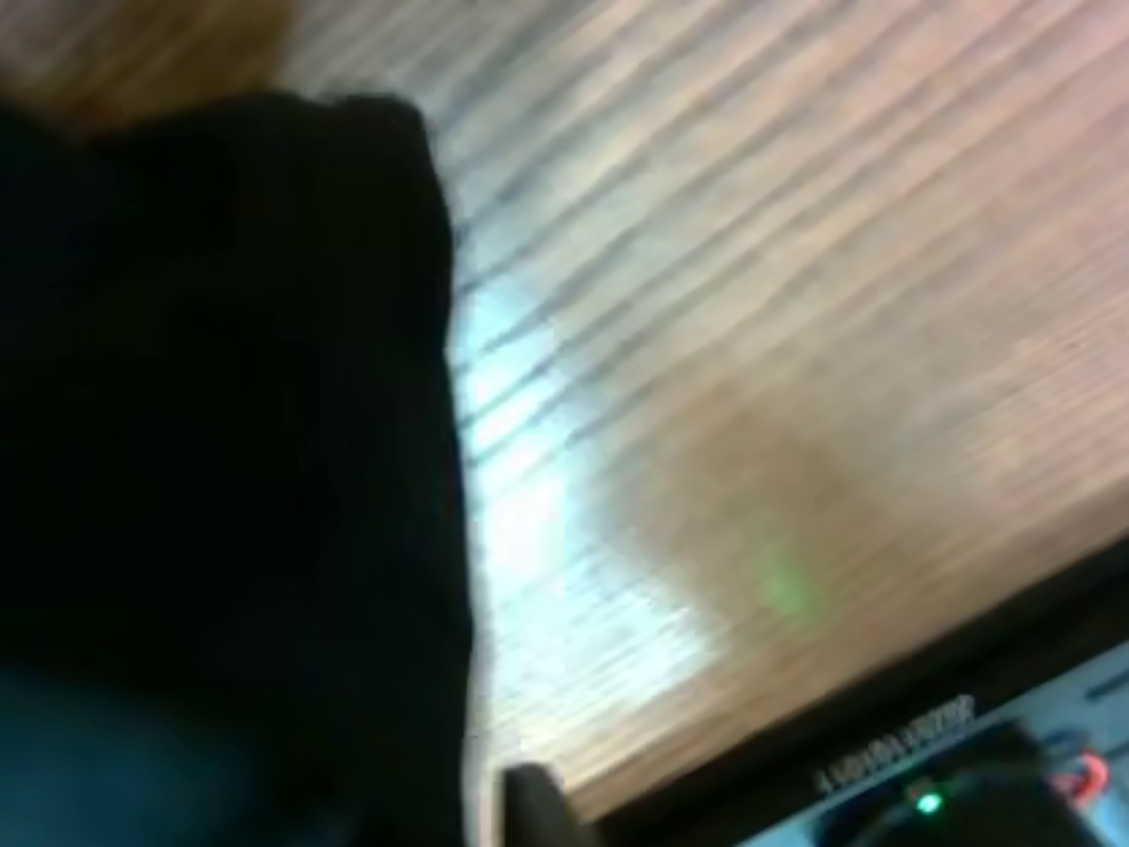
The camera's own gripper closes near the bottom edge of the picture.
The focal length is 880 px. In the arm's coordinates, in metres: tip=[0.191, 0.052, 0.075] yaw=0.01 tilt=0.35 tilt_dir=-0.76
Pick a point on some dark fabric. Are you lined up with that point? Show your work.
Dark fabric: at (33, 403)
Spot straight below the gripper: (354, 397)
Error right in the image ≈ -0.051 m
Error up in the image ≈ 0.011 m
Image right, in the arm's axes = (cos(yaw), sin(yaw)) = (cos(0.01), sin(0.01)) = (1.000, 0.010)
Image up, in the arm's axes = (-sin(yaw), cos(yaw)) = (-0.010, 1.000)
Move = error right * image right + error up * image up = -0.051 * (1.000, 0.010) + 0.011 * (-0.010, 1.000) = (-0.051, 0.010) m
Target = tip + move = (0.191, 0.052) + (-0.051, 0.010) = (0.140, 0.062) m
Length of the move = sqrt((-0.051)^2 + 0.010^2) = 0.052 m
Lined up (within 0.02 m)? 0.052 >= 0.02, so no
